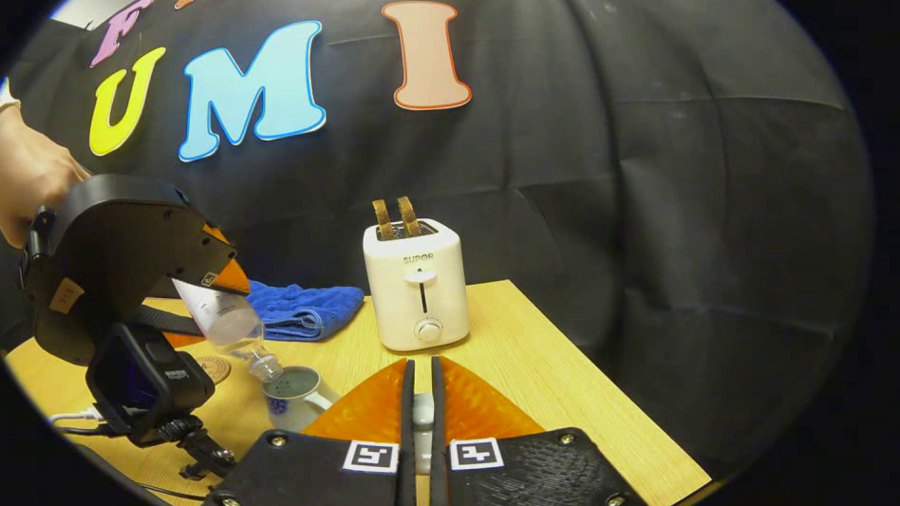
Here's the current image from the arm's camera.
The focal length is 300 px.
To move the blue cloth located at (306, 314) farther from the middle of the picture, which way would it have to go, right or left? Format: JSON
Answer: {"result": "left"}
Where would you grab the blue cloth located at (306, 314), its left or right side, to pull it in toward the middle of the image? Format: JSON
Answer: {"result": "right"}
